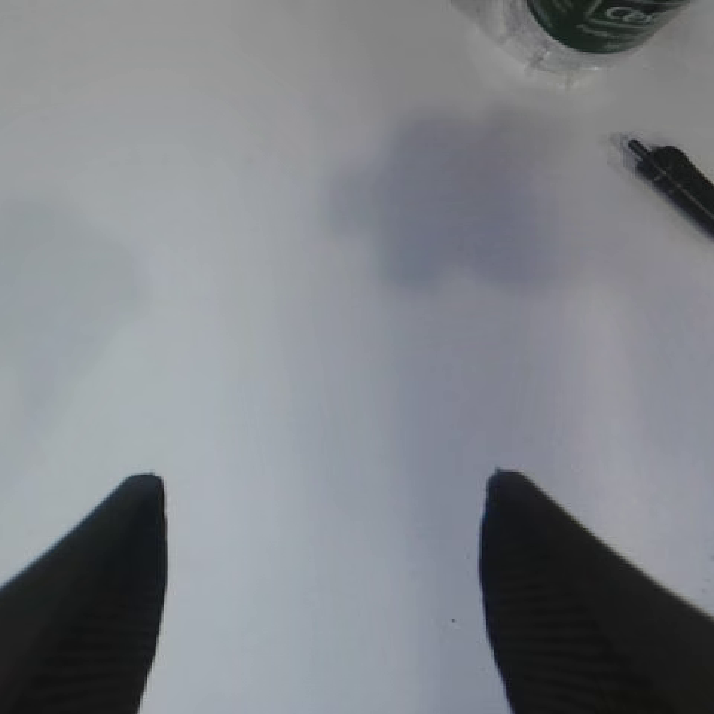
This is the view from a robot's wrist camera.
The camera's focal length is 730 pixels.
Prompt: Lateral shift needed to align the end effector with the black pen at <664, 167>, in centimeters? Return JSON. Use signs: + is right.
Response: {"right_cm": 13.5}

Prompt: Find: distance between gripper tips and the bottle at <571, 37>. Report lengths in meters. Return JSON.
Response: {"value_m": 0.225}

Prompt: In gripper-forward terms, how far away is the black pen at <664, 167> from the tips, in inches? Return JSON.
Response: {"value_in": 7.6}

